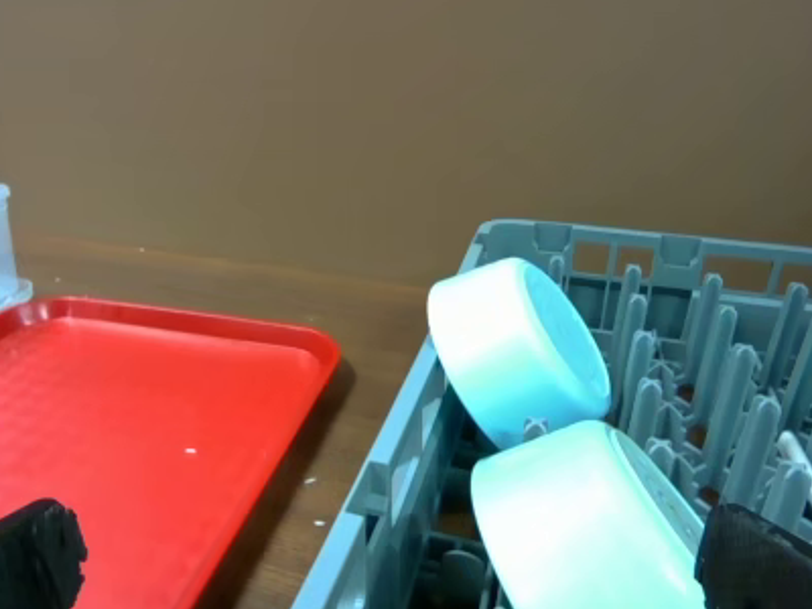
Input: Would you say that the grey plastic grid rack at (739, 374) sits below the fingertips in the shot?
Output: No
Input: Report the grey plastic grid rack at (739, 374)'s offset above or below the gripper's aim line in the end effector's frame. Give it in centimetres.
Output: Down: 11.8 centimetres
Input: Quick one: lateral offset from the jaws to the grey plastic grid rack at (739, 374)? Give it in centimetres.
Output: Right: 19.2 centimetres
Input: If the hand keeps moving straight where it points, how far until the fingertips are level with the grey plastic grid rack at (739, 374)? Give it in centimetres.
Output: 23.7 centimetres
